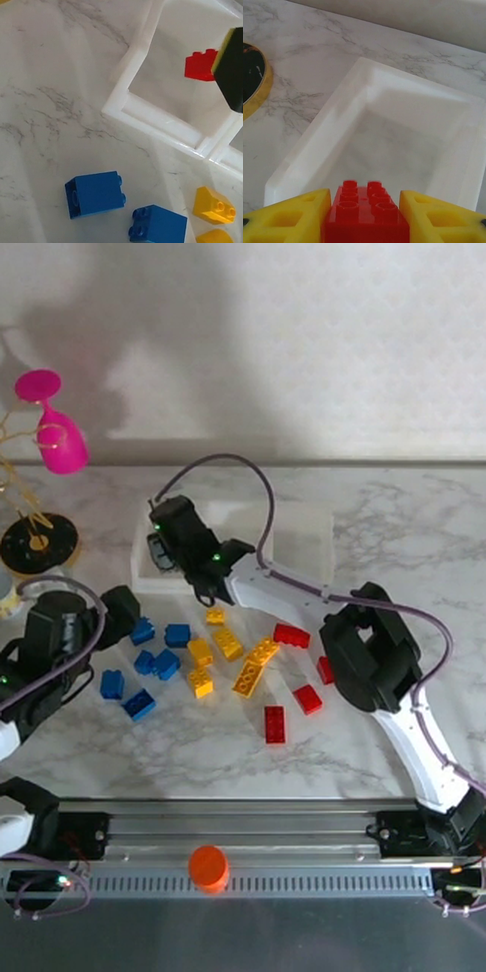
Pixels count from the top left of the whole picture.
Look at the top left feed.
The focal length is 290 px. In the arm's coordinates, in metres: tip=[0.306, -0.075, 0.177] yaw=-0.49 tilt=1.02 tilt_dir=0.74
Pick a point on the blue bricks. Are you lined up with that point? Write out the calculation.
Blue bricks: pixel (94, 193)
Spot straight below the gripper: (32, 240)
Error right in the picture ≈ 0.038 m
Error up in the picture ≈ 0.036 m
Picture right, in the arm's axes = (cos(yaw), sin(yaw)) = (cos(-0.49), sin(-0.49)) = (0.882, -0.471)
Picture up, in the arm's axes = (-sin(yaw), cos(yaw)) = (0.471, 0.882)
Move = error right × picture right + error up × picture up = 0.038 × (0.882, -0.471) + 0.036 × (0.471, 0.882) = (0.050, 0.014) m
New position = tip + move = (0.306, -0.075) + (0.050, 0.014) = (0.356, -0.061) m
Length of the move = √(0.050² + 0.014²) = 0.052 m
Lined up (within 0.02 m)? 0.052 ≥ 0.02, so no
